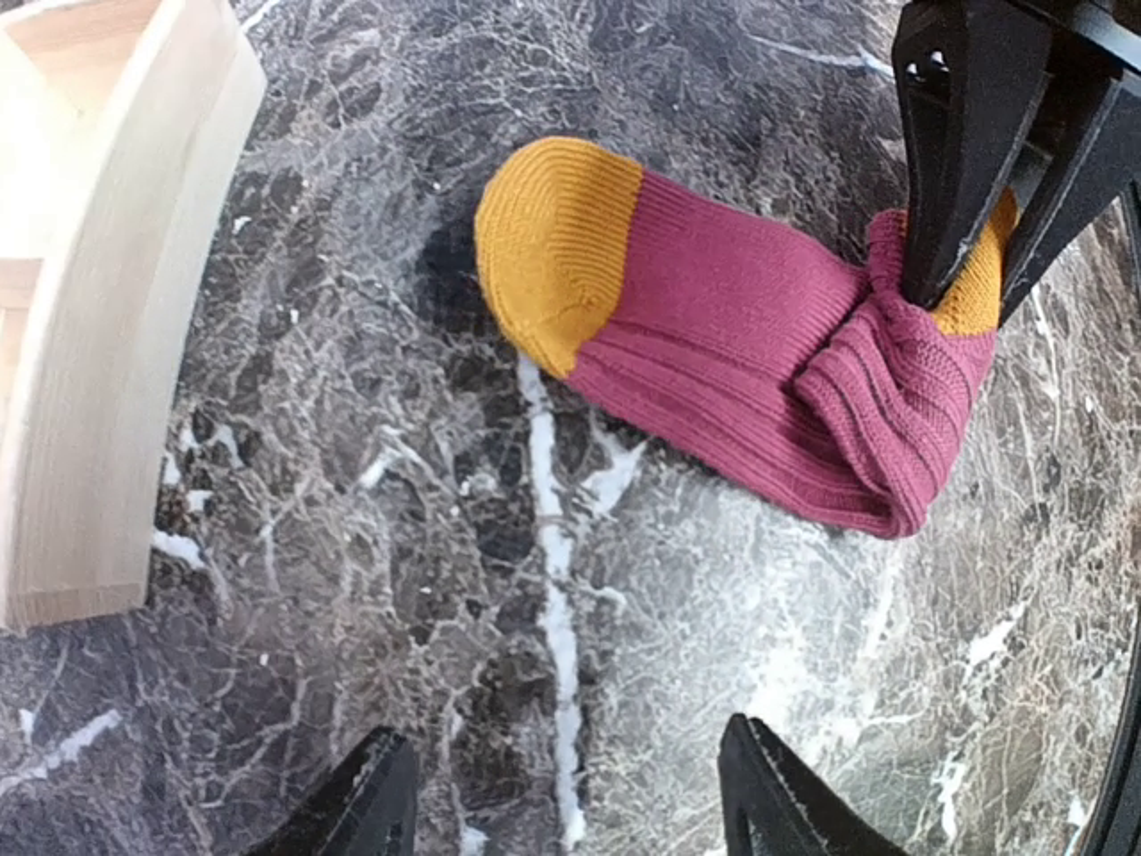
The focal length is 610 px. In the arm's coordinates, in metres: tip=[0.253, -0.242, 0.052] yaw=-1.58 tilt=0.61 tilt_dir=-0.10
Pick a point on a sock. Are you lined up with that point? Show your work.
Sock: at (774, 357)
Spot straight below the gripper: (558, 696)
Gap right in the image ≈ 0.051 m
Gap up in the image ≈ 0.076 m
Image right, in the arm's axes = (cos(yaw), sin(yaw)) = (cos(-1.58), sin(-1.58)) = (-0.009, -1.000)
Image up, in the arm's axes = (-sin(yaw), cos(yaw)) = (1.000, -0.009)
Move = gap right * image right + gap up * image up = 0.051 * (-0.009, -1.000) + 0.076 * (1.000, -0.009) = (0.076, -0.052) m
New position = tip + move = (0.253, -0.242) + (0.076, -0.052) = (0.329, -0.294) m
Length of the move = sqrt(0.076^2 + (-0.052)^2) = 0.092 m
Lined up (within 0.02 m)? 0.092 >= 0.02, so no
